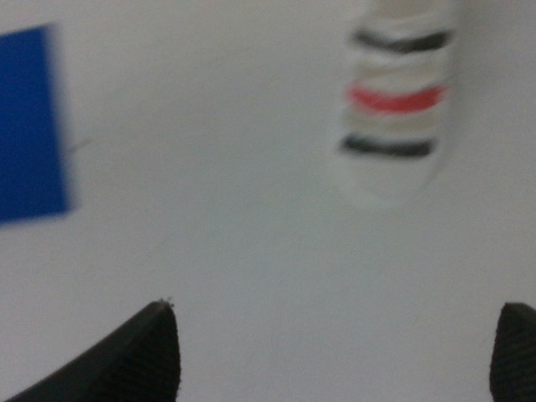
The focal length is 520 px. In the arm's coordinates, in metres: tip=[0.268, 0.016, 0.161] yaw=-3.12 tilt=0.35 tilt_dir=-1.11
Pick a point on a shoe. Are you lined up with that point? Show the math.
Shoe: pixel (394, 109)
Where the gripper would land: (361, 261)
Error right in the image ~ 0.016 m
Error up in the image ~ 0.070 m
Image right, in the arm's axes = (cos(yaw), sin(yaw)) = (cos(-3.12), sin(-3.12)) = (-1.000, -0.022)
Image up, in the arm's axes = (-sin(yaw), cos(yaw)) = (0.022, -1.000)
Move = error right * image right + error up * image up = 0.016 * (-1.000, -0.022) + 0.070 * (0.022, -1.000) = (-0.014, -0.070) m
Goal = tip + move = (0.268, 0.016) + (-0.014, -0.070) = (0.254, -0.054) m
Distance to move = sqrt((-0.014)**2 + (-0.070)**2) = 0.071 m
Lined up (within 0.02 m)? 0.071 >= 0.02, so no
